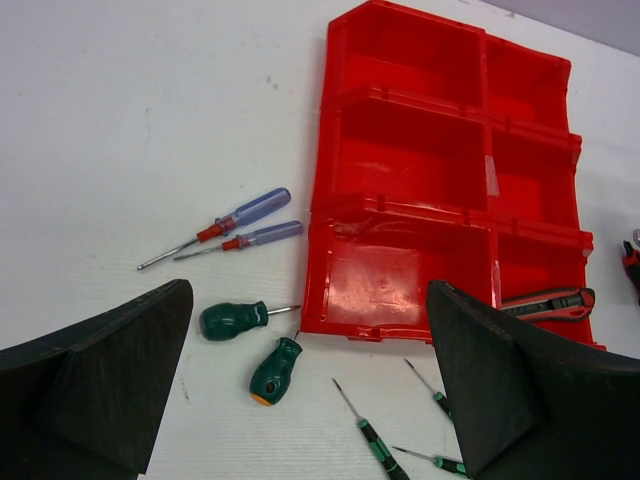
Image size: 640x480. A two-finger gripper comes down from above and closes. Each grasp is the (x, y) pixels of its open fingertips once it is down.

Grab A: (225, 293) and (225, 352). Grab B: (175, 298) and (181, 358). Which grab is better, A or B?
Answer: A

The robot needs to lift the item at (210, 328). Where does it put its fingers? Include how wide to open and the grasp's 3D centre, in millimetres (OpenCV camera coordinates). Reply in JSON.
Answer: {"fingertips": [[229, 292], [237, 350]], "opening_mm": 54, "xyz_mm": [-82, 70, 361]}

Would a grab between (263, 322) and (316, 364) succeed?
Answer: No

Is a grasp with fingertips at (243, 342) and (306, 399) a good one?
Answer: Yes

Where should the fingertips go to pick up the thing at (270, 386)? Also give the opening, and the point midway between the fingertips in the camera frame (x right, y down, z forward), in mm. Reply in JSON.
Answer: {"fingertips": [[250, 354], [298, 386]], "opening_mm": 54, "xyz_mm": [-44, 116, 360]}

